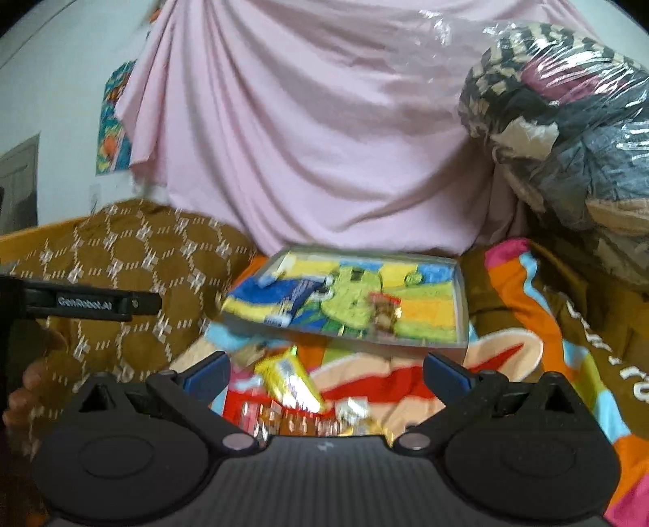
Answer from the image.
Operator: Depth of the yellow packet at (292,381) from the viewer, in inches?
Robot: 13.5in.
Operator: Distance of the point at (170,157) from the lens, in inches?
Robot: 23.3in.
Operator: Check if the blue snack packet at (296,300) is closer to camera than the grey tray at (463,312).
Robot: No.
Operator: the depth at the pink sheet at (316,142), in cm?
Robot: 58.9cm.
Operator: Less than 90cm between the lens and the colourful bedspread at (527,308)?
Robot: Yes.
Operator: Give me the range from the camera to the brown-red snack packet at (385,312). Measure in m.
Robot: 0.419m.
